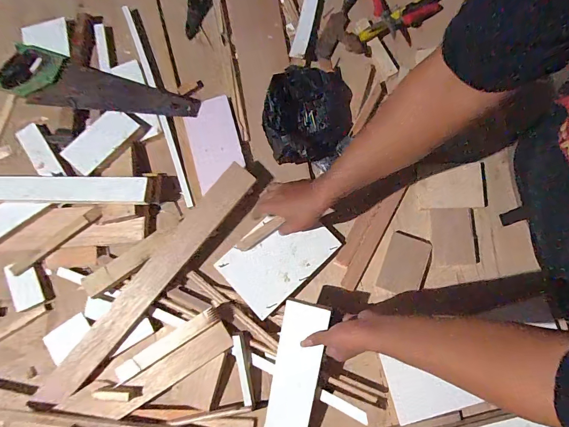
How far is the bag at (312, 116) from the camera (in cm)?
68.5
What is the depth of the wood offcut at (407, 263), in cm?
67.4
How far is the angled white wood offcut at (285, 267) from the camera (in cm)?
66.4
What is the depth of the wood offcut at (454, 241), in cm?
68.0
